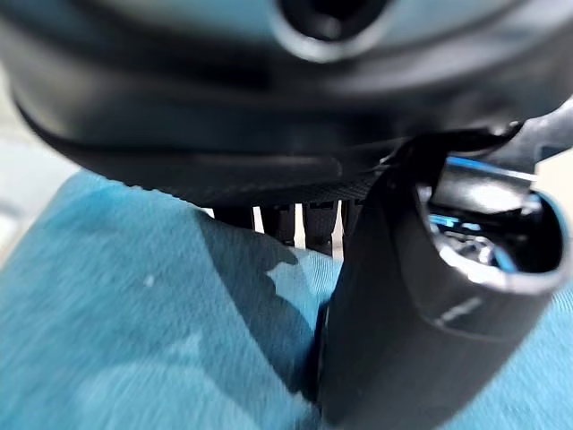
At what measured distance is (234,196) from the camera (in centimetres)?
8.7

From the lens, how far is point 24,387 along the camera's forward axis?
7.8cm

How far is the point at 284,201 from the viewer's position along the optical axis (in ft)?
0.29

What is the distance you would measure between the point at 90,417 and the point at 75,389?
1.4 cm

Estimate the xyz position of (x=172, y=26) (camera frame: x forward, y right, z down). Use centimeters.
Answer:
(4.1, -1.9, -3.0)

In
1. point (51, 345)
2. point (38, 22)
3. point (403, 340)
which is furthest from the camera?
point (51, 345)

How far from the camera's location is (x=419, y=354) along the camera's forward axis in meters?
0.06

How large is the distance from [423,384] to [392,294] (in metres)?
0.03

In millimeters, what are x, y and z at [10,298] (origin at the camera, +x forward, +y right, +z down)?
(117, -127, 32)

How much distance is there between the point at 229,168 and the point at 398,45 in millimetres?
42

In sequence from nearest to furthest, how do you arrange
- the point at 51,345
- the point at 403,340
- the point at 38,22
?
the point at 38,22 → the point at 403,340 → the point at 51,345

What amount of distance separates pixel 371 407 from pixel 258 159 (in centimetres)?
7.4

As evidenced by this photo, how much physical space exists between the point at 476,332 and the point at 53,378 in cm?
11.9

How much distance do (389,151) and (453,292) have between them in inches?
1.29

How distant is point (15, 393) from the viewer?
0.07m

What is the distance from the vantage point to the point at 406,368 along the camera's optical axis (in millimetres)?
67

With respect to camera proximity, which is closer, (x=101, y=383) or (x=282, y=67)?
(x=282, y=67)

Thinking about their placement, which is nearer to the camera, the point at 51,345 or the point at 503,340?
the point at 503,340

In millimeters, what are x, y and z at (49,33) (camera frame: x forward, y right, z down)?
(41, -39, -30)

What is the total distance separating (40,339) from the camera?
0.314 ft

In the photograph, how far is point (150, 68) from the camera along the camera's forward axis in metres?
0.05

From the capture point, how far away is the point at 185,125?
0.06 meters

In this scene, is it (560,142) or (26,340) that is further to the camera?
(26,340)
